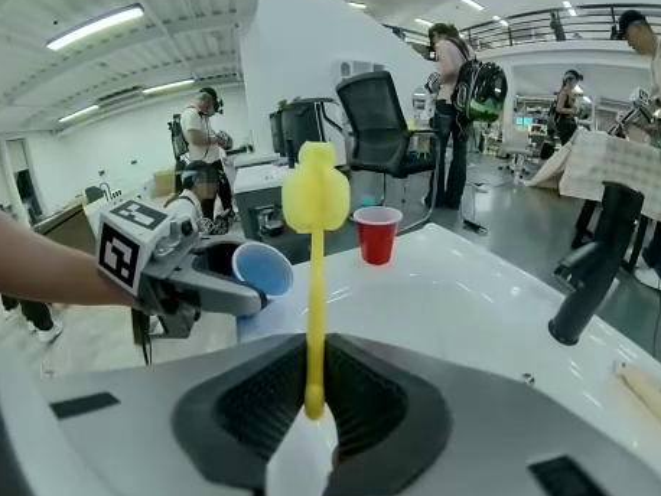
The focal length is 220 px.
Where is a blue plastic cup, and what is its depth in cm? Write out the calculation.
Pixel: (261, 266)
Edge pixels: (235, 250), (290, 285)
Size in pixels = sqrt((290 - 235)^2 + (285 - 250)^2) = 65 px
Physical size ≈ 7.4 cm
Distance = focal length * physical size / size in pixels = 220 * 7.4 / 65 = 25.0 cm
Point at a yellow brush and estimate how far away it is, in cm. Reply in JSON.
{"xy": [315, 191], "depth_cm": 12.6}
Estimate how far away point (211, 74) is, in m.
3.92
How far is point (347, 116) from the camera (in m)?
1.44
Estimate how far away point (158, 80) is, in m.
3.51
